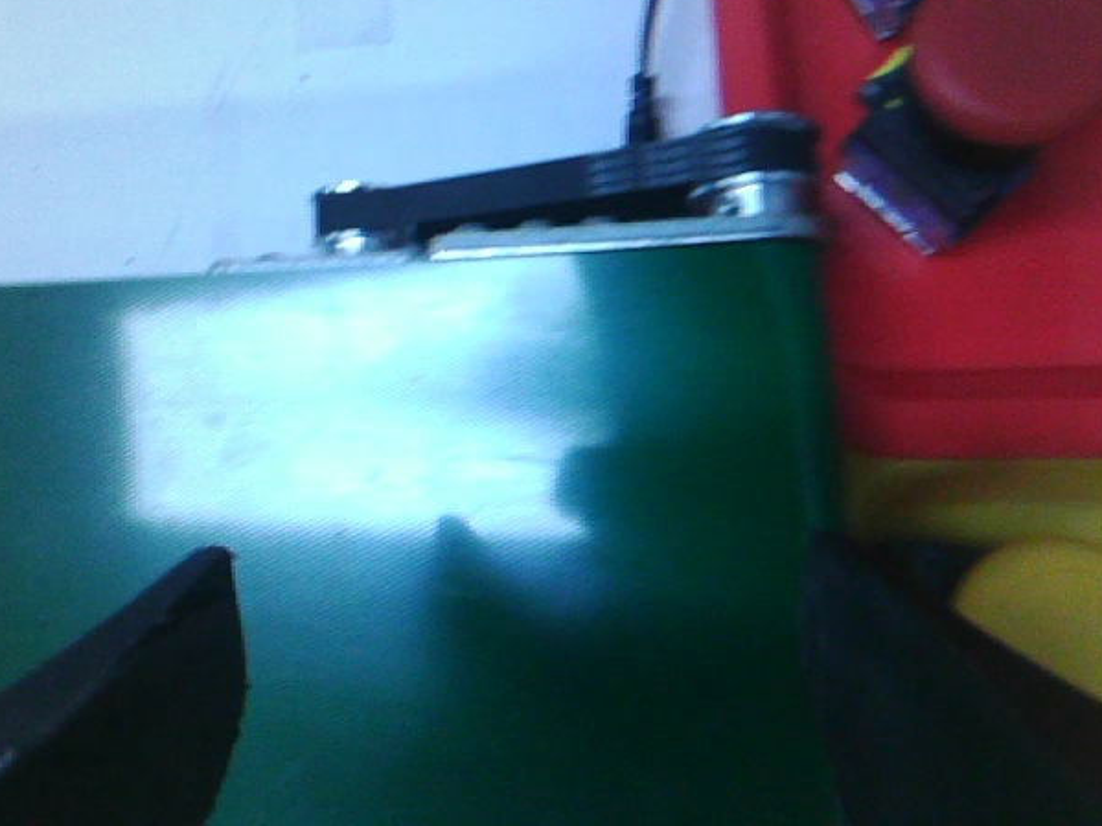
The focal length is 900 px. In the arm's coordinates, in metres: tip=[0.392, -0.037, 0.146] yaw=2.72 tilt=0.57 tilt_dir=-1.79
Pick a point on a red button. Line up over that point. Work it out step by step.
Red button: pixel (1009, 35)
Spot straight below the gripper: (575, 589)
Error right in the image ~ 0.085 m
Error up in the image ~ 0.101 m
Image right, in the arm's axes = (cos(yaw), sin(yaw)) = (cos(2.72), sin(2.72)) = (-0.912, 0.409)
Image up, in the arm's axes = (-sin(yaw), cos(yaw)) = (-0.409, -0.912)
Move = error right * image right + error up * image up = 0.085 * (-0.912, 0.409) + 0.101 * (-0.409, -0.912) = (-0.119, -0.057) m
Goal = tip + move = (0.392, -0.037) + (-0.119, -0.057) = (0.273, -0.094) m
Length of the move = sqrt((-0.119)**2 + (-0.057)**2) = 0.132 m
Lined up to begin with (within 0.02 m)? 0.132 >= 0.02, so no
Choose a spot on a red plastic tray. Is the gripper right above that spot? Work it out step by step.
Red plastic tray: pixel (972, 348)
Spot straight below the gripper: (575, 589)
Error right in the image ~ 0.099 m
Error up in the image ~ 0.056 m
Image right, in the arm's axes = (cos(yaw), sin(yaw)) = (cos(2.72), sin(2.72)) = (-0.912, 0.409)
Image up, in the arm's axes = (-sin(yaw), cos(yaw)) = (-0.409, -0.912)
Move = error right * image right + error up * image up = 0.099 * (-0.912, 0.409) + 0.056 * (-0.409, -0.912) = (-0.113, -0.011) m
Goal = tip + move = (0.392, -0.037) + (-0.113, -0.011) = (0.279, -0.048) m
Length of the move = sqrt((-0.113)**2 + (-0.011)**2) = 0.114 m
Lined up (within 0.02 m)? 0.114 >= 0.02, so no
